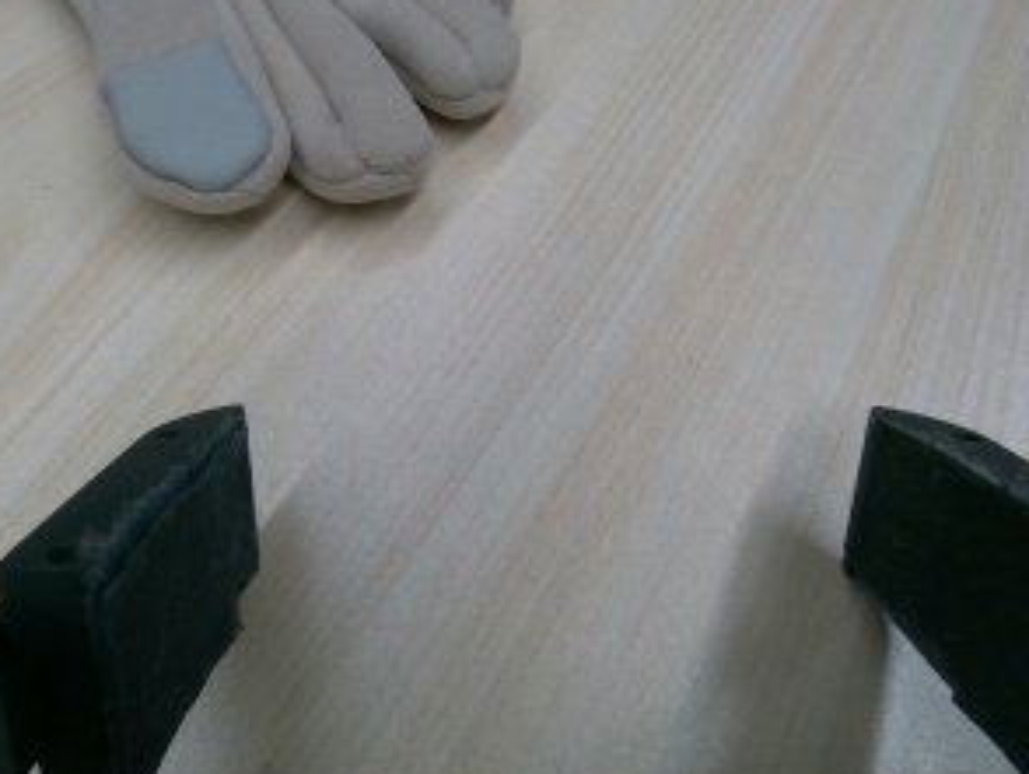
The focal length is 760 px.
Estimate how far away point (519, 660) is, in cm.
9.7
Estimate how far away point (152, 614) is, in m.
0.07
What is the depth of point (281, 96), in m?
0.12
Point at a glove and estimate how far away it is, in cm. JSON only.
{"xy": [267, 78], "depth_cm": 12.6}
